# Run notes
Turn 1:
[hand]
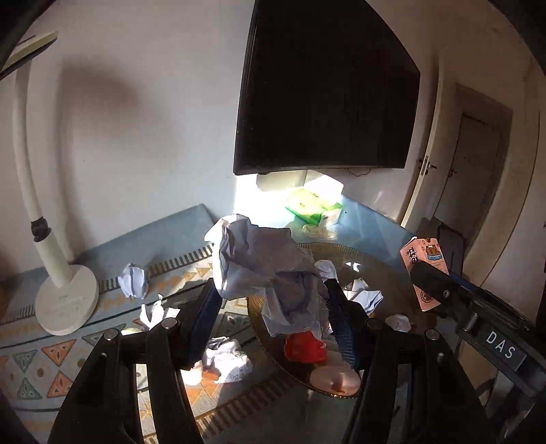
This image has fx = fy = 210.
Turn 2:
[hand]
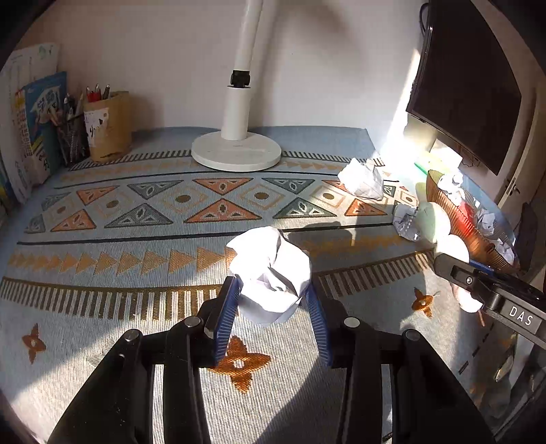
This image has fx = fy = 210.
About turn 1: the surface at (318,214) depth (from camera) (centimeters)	51.6
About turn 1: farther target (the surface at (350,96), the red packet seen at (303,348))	surface at (350,96)
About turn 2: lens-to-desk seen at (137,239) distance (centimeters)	18.1
